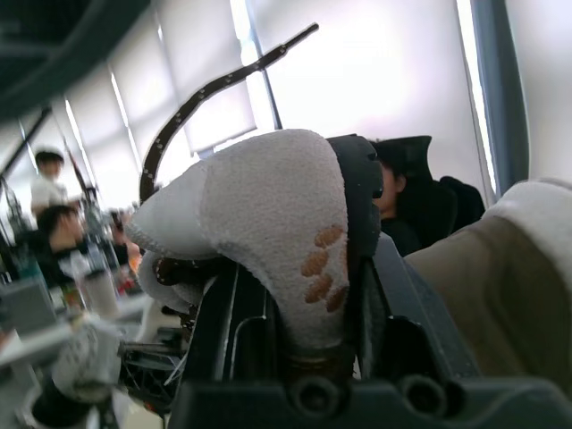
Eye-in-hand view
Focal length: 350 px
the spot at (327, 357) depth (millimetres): 69
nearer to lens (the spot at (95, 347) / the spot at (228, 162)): spot at (228, 162)
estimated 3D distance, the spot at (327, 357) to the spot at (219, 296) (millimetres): 25
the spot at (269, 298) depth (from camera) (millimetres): 64
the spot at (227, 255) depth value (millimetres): 64
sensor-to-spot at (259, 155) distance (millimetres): 67
